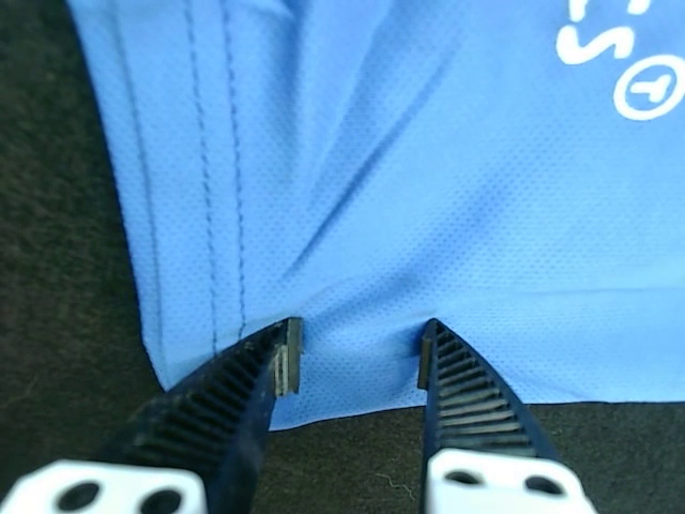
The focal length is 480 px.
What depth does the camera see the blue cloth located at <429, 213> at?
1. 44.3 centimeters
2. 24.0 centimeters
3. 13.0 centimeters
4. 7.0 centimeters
3.
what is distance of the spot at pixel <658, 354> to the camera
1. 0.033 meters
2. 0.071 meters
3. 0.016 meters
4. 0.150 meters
4.
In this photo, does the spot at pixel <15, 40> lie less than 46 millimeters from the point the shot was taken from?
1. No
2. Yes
1.
